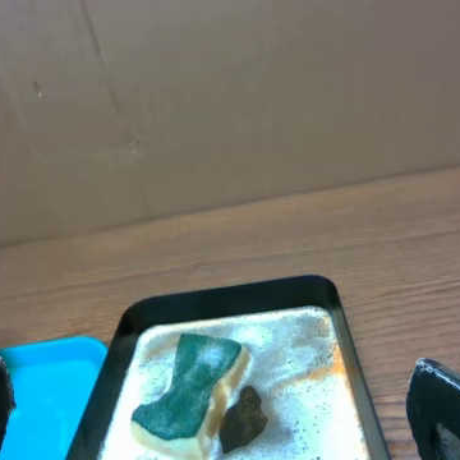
How close are the fingertips to the green sponge @ [184, 376], distance-wise? 0.213 m
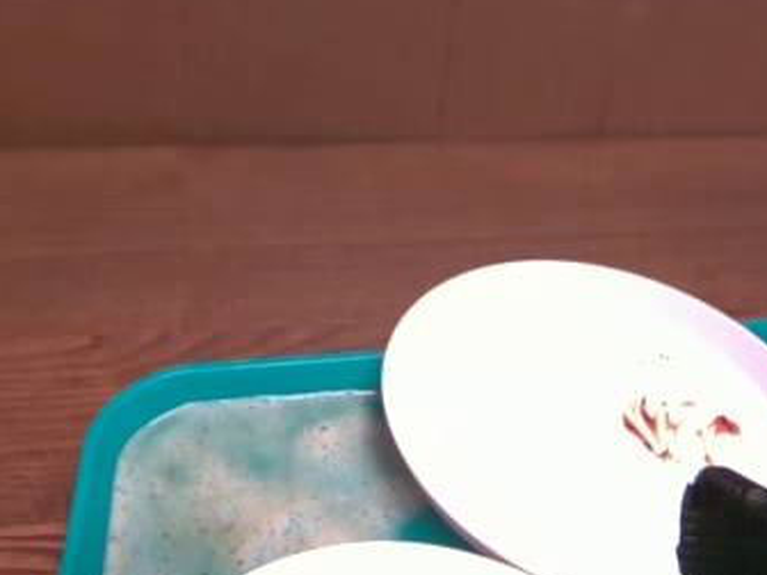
How close are the fingertips to the back plate @ [612, 423], distance-wise? 0.275 m
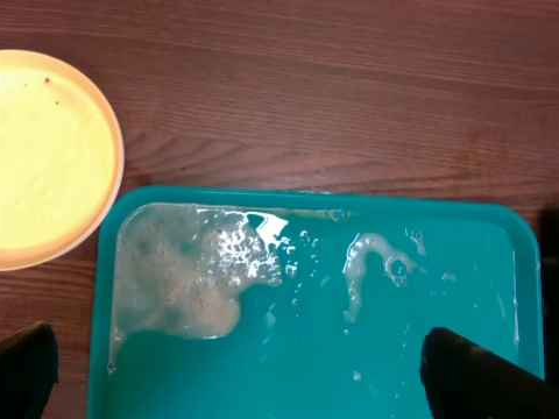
How close are the fingertips to the pale yellow plate @ [4, 157], distance-wise? 0.321 m
